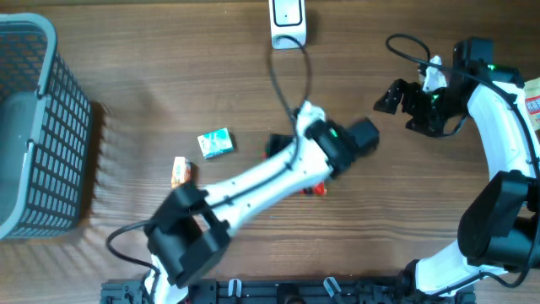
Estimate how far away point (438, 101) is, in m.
0.696
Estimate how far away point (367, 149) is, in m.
0.632
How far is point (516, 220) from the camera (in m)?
0.471
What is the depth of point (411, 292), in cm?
68.8
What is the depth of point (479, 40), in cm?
65.3
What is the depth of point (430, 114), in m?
0.718
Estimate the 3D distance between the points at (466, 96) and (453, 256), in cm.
24.3
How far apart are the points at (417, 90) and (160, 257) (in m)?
0.551
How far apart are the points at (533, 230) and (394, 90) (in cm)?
36.1
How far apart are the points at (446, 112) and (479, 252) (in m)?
0.304
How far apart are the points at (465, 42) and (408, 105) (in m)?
0.141
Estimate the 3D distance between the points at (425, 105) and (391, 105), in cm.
6.2
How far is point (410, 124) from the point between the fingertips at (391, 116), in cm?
4.8
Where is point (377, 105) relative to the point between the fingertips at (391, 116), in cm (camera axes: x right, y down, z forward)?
-4.1, -1.8, -3.4
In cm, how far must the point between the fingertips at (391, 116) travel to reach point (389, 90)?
8.3
